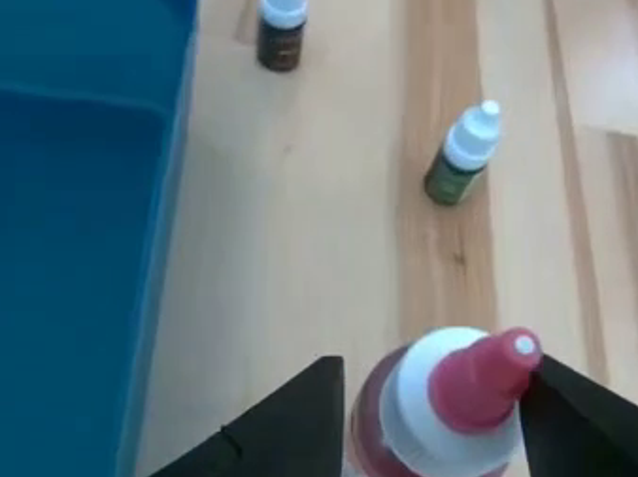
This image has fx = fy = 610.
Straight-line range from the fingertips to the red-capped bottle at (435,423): 7 millimetres.
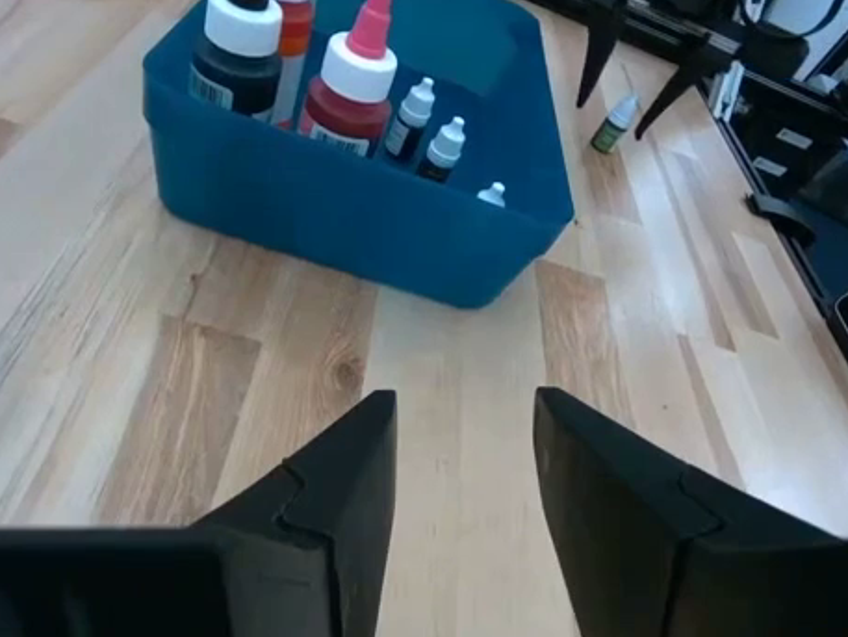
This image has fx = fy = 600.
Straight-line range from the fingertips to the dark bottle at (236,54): 183 millimetres.
